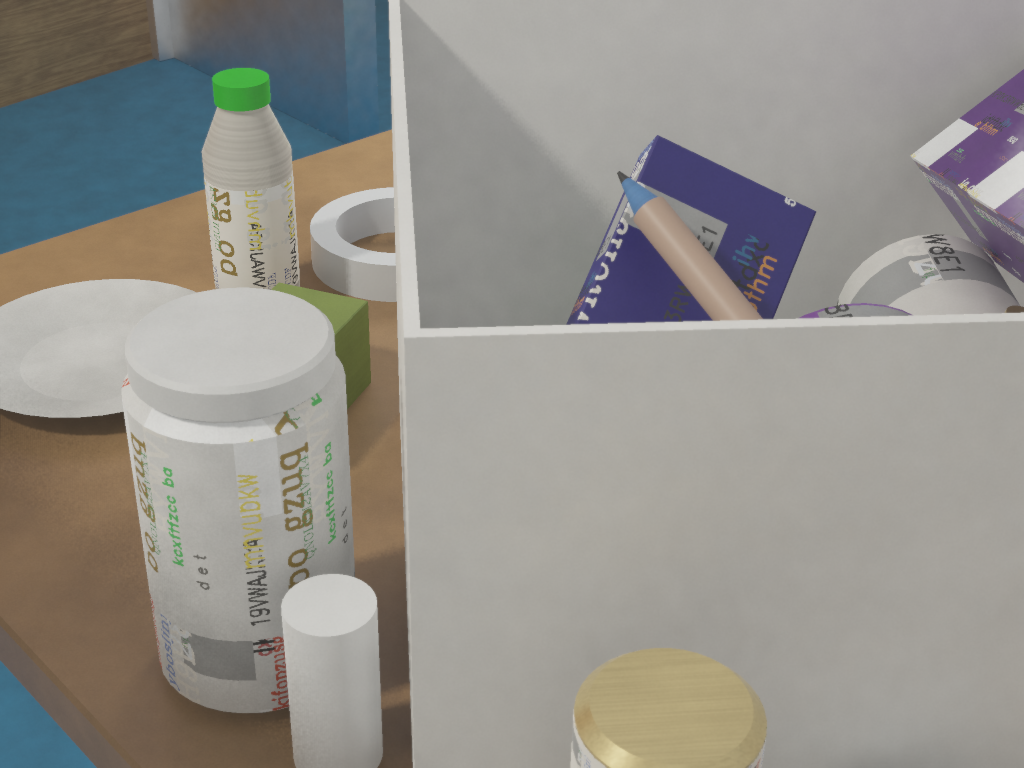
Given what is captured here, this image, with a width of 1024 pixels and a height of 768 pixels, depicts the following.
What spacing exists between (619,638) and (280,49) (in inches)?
111.03

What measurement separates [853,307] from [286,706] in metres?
0.266

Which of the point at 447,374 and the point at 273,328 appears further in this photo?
the point at 273,328

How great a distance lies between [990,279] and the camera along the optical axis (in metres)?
0.652

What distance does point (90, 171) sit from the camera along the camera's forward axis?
2946 mm

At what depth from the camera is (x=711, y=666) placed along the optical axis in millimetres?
424

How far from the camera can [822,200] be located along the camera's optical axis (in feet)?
2.386

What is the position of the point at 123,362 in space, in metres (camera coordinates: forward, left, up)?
(0.805, 0.208, 0.012)

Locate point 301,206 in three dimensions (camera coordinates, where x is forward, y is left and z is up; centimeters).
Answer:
(98.1, 13.8, 11.6)

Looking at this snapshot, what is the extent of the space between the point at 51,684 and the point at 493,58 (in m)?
0.329

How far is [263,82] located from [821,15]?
0.972 feet

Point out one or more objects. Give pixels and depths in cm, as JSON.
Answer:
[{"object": "cylinder", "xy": [333, 672], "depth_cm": 53.0}, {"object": "jar", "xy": [235, 482], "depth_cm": 52.5}]

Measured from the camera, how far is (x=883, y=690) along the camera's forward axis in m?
0.493

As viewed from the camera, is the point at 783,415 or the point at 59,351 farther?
the point at 59,351

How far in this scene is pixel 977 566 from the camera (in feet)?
1.536

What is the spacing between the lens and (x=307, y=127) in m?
3.152

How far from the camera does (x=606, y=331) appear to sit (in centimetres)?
41.2

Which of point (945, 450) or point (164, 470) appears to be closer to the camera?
point (945, 450)
